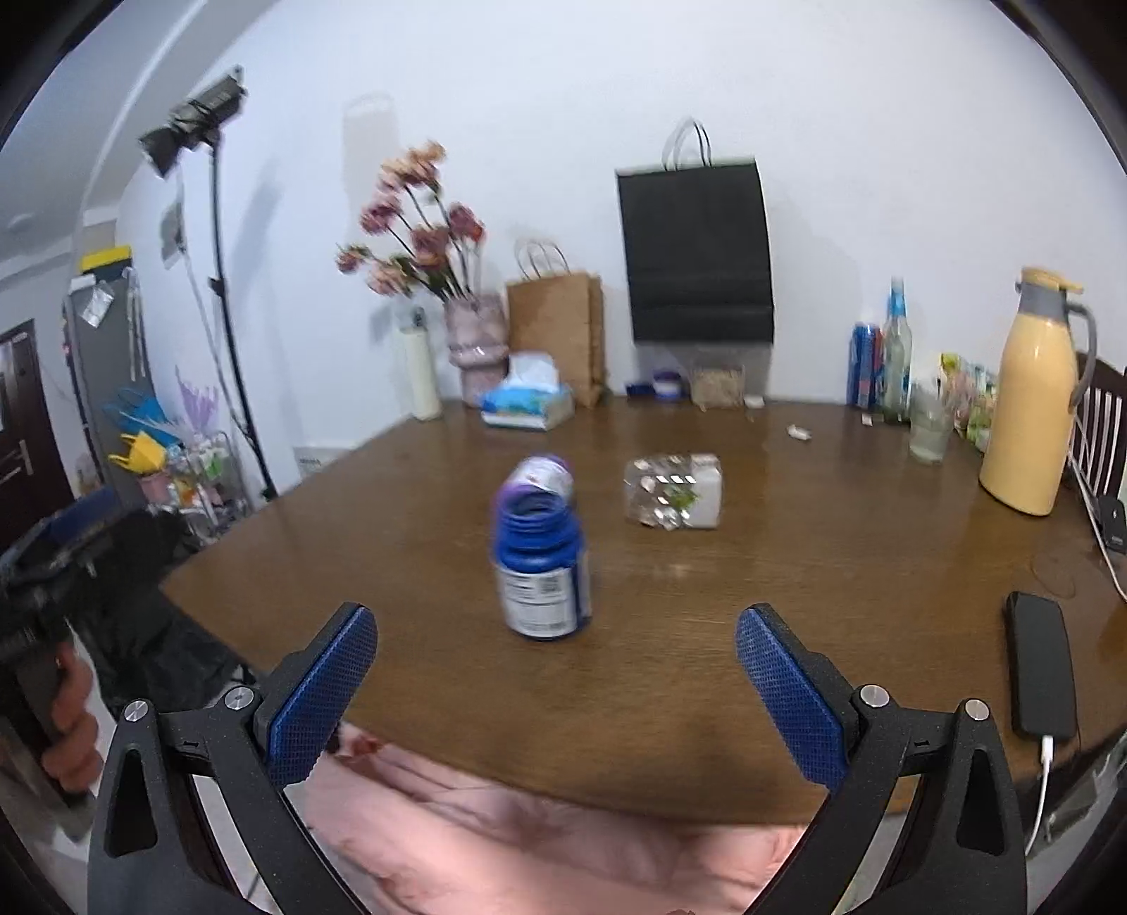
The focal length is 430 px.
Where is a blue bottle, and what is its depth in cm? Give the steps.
Position in the image: (537, 538)
Edge pixels: (497, 570), (585, 559)
Apparent size = sqrt((585 - 497)^2 + (570 - 559)^2) = 89 px
Real size ≈ 5.8 cm
Depth = focal length * real size / apparent size = 430 * 5.8 / 89 = 28.0 cm
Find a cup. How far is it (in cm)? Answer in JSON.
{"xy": [925, 405], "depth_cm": 44.4}
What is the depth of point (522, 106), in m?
0.67
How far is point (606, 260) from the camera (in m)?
0.78
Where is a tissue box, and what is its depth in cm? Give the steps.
Position in the image: (542, 411)
Edge pixels: (481, 410), (574, 407)
Apparent size = sqrt((574 - 481)^2 + (410 - 407)^2) = 93 px
Real size ≈ 16.3 cm
Depth = focal length * real size / apparent size = 430 * 16.3 / 93 = 75.4 cm
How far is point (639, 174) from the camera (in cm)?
59.5
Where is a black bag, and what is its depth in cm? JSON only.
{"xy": [694, 226], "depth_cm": 59.8}
